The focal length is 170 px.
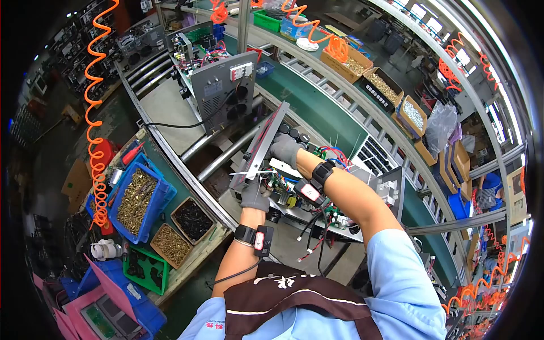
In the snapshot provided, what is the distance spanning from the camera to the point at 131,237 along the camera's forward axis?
0.501 m

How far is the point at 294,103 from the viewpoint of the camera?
1015mm

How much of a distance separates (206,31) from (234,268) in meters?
1.089

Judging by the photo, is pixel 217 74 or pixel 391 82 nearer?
pixel 217 74

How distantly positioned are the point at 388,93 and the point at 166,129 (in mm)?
1155

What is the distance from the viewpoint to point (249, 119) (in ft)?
5.440

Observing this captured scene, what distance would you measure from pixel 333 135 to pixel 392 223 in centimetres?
84.7

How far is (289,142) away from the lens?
0.404 meters

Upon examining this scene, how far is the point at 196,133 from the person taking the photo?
2.766ft

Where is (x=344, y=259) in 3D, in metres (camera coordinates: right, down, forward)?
(0.359, 0.421, 0.749)

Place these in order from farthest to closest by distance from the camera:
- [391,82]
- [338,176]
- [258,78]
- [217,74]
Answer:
[258,78] → [391,82] → [217,74] → [338,176]

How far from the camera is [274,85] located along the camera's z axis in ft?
3.427

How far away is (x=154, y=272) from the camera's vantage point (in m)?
0.590

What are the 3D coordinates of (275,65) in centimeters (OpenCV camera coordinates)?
(2.2, -80.7, 109.5)

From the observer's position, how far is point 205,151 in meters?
1.439

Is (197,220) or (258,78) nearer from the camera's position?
(197,220)

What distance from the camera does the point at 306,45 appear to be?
61.6cm

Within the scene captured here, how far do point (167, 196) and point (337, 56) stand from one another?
0.922 metres

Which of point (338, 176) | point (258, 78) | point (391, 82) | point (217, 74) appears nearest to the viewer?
point (338, 176)

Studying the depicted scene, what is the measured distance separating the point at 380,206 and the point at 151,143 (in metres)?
1.006

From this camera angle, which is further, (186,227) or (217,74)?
(186,227)

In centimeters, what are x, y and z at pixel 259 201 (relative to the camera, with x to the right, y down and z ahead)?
(-3.2, 6.3, 40.9)

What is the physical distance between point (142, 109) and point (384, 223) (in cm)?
129.6
